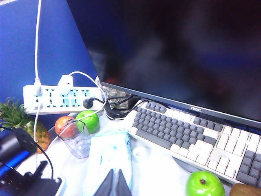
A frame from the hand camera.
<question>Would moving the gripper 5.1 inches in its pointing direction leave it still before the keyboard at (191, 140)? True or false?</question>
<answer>True</answer>
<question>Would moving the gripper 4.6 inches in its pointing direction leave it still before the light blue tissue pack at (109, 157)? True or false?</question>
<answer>True</answer>
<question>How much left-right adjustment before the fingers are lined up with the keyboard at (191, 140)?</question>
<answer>That's 16 centimetres right.</answer>
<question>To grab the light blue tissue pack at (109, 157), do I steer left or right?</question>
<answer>From what I can see, left.</answer>
